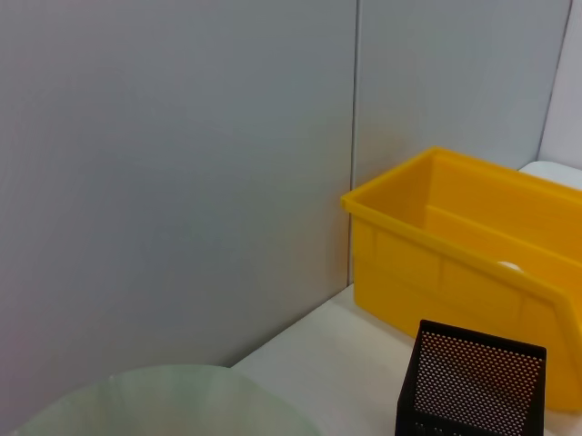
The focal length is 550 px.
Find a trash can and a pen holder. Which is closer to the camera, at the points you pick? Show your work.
Trash can: pixel (455, 264), depth ≈ 40.4 cm
Pen holder: pixel (472, 382), depth ≈ 35.4 cm
Compare the depths: 35.4 < 40.4
Answer: pen holder
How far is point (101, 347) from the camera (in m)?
0.369
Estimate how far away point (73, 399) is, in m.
0.367
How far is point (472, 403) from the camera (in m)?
0.360
